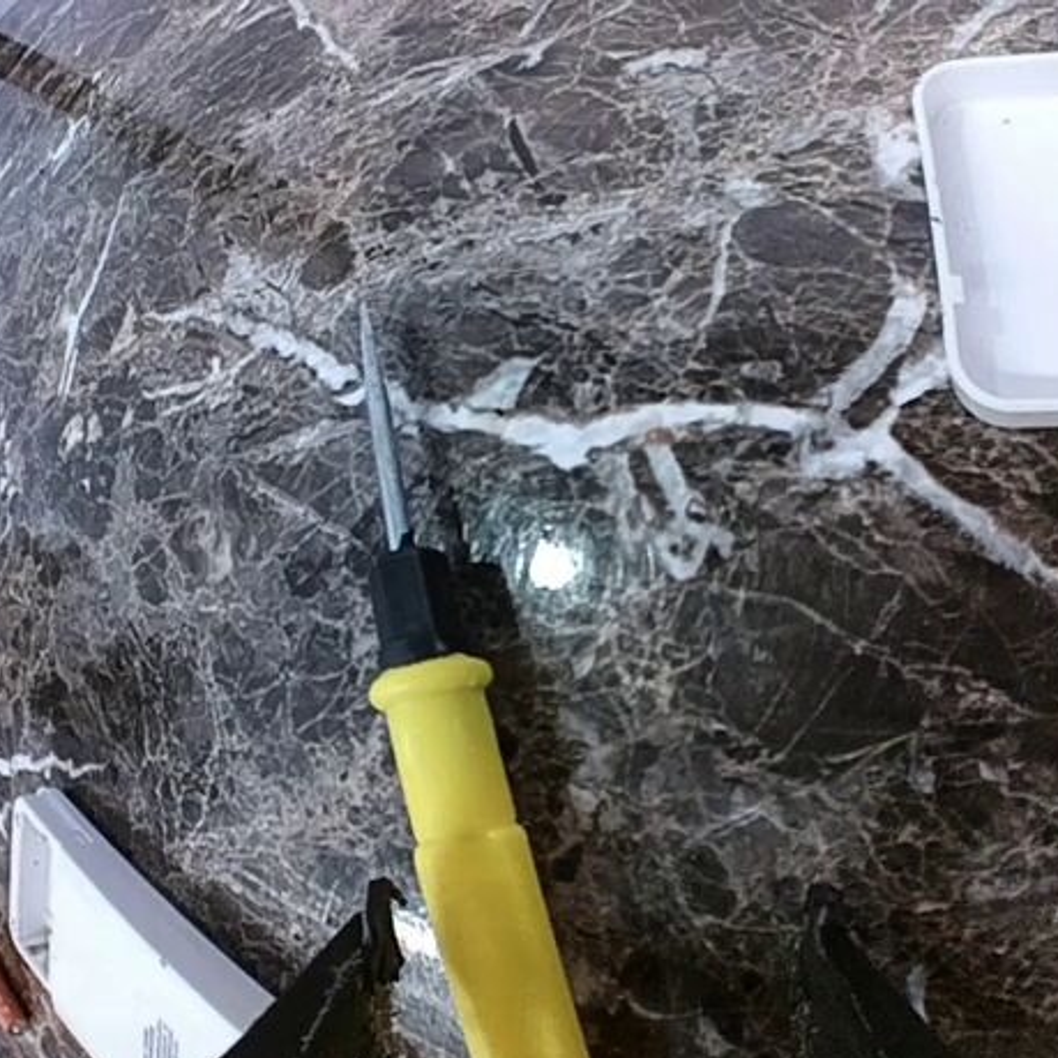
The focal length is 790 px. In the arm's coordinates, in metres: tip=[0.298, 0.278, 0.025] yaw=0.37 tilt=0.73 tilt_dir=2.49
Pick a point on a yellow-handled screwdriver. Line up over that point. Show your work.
Yellow-handled screwdriver: at (475, 865)
Going straight down, the gripper lands at: (636, 923)
Offset right in the picture ≈ -0.017 m
Offset up in the picture ≈ 0.011 m
Picture right, in the arm's axes = (cos(yaw), sin(yaw)) = (cos(0.37), sin(0.37)) = (0.932, 0.362)
Picture up, in the arm's axes = (-sin(yaw), cos(yaw)) = (-0.362, 0.932)
Move = offset right * picture right + offset up * picture up = -0.017 * (0.932, 0.362) + 0.011 * (-0.362, 0.932) = (-0.020, 0.004) m
Goal = tip + move = (0.298, 0.278) + (-0.020, 0.004) = (0.278, 0.282) m
Length of the move = sqrt((-0.020)^2 + 0.004^2) = 0.02040 m
Already lined up (within 0.02 m)? 0.02040 >= 0.02, so no
